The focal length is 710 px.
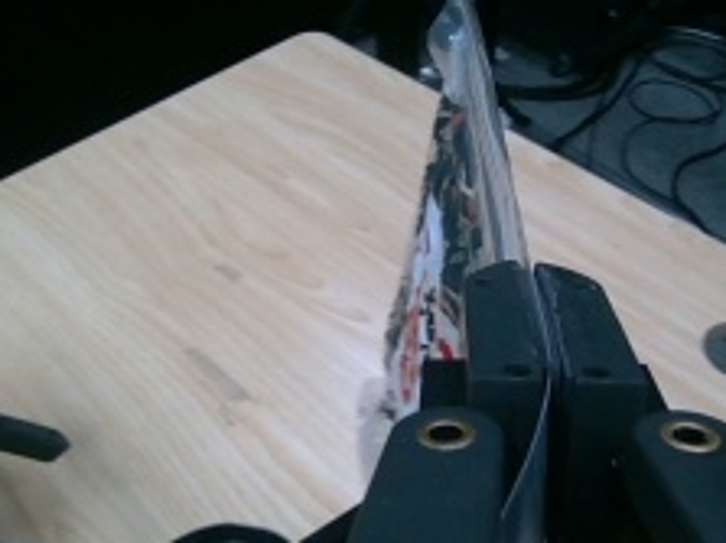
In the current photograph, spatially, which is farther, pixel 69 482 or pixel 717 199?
pixel 717 199

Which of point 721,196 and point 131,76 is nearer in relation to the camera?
point 131,76

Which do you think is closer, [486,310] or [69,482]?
[486,310]

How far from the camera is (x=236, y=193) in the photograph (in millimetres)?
607

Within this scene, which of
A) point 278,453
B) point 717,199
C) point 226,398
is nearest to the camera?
point 278,453

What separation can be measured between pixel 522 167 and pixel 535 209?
0.176ft

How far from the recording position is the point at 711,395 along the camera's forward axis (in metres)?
0.426

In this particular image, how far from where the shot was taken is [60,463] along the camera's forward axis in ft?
1.480

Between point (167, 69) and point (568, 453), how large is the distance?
54.63 inches

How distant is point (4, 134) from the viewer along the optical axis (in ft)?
3.866

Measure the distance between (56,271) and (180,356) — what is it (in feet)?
0.450

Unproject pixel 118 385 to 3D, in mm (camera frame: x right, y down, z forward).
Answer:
(-157, 75, 485)

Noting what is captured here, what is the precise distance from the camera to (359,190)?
595 mm

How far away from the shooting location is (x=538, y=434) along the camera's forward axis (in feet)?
0.263

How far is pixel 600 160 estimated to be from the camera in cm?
154.3

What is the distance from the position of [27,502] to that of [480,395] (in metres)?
0.428

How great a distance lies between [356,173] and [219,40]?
924 mm

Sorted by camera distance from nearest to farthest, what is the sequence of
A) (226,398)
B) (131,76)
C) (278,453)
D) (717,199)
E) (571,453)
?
(571,453) → (278,453) → (226,398) → (131,76) → (717,199)

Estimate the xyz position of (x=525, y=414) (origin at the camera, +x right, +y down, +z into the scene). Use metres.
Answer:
(0.019, 0.017, 0.080)

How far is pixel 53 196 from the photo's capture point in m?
0.626

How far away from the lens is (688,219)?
4.579 feet

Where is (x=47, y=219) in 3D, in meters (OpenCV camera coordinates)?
(-0.248, -0.041, 0.606)

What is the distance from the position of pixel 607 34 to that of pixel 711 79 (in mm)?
302
